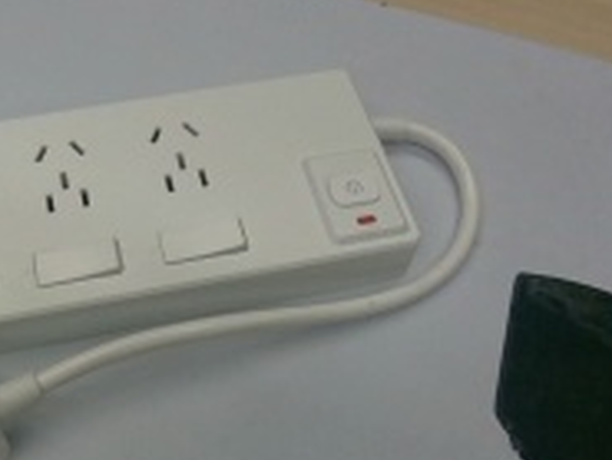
pixel (226, 253) depth value: 9.8 in.
depth at pixel (28, 342): 9.3 in.
pixel (597, 124) camera depth: 13.5 in.
distance from camera to pixel (77, 44): 12.8 in.
real distance pixel (395, 140) to pixel (226, 253): 4.0 in.
depth at pixel (395, 140): 12.3 in.
pixel (444, 249) depth from viewpoint: 11.5 in.
pixel (94, 296) depth (from camera): 9.1 in.
